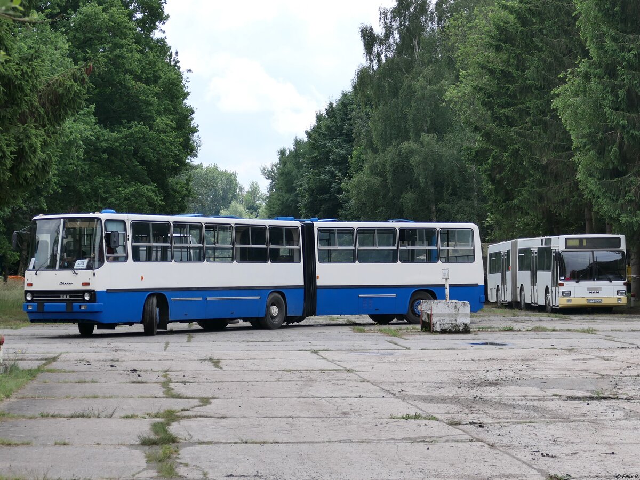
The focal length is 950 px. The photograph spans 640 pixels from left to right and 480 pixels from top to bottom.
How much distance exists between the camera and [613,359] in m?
15.6

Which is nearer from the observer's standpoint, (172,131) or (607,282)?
(607,282)

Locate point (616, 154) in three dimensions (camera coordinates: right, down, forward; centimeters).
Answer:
(1082, -310, 3447)

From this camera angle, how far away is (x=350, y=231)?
92.0 ft

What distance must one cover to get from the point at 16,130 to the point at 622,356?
12.3 m

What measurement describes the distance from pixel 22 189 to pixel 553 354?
10.8m

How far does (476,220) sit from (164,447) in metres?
54.3

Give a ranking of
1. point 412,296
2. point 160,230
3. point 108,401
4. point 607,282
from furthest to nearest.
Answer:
point 607,282 > point 412,296 > point 160,230 > point 108,401

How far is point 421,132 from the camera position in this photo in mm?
60156

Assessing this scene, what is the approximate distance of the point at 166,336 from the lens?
22938mm

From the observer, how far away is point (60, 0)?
42.5 metres

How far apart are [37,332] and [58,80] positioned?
716cm

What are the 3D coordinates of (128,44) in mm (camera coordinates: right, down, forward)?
(-8985, -9185, 44438)

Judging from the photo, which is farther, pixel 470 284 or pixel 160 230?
pixel 470 284

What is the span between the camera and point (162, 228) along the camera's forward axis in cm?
2345

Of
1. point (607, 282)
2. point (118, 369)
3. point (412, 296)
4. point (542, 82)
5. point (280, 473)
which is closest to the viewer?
point (280, 473)

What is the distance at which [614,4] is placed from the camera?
35000 mm

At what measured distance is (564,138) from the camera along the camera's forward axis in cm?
4166

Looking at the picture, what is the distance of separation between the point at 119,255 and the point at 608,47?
2082cm

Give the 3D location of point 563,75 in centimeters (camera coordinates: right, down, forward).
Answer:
(1015, -686, 3941)

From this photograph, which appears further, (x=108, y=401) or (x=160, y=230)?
(x=160, y=230)

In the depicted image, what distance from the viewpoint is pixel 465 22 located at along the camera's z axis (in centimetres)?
5894

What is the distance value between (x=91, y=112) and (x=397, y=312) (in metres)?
20.2
